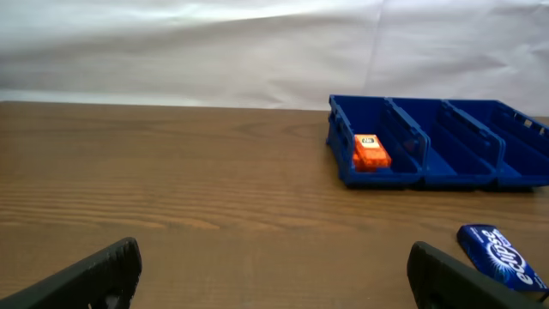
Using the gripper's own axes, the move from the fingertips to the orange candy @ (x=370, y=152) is 122 millimetres to the right, 94 millimetres down and 283 millimetres forward.
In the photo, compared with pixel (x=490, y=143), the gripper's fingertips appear lower.
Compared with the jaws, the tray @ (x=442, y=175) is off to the right.
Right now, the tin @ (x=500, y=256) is 287 millimetres from the gripper tips.
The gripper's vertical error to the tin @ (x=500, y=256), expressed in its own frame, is 131 millimetres down.
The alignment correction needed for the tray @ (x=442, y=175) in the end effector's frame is 211 millimetres to the right and 111 millimetres down.
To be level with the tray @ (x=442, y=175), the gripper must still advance 255 millimetres.
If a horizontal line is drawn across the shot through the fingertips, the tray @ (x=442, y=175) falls above it.
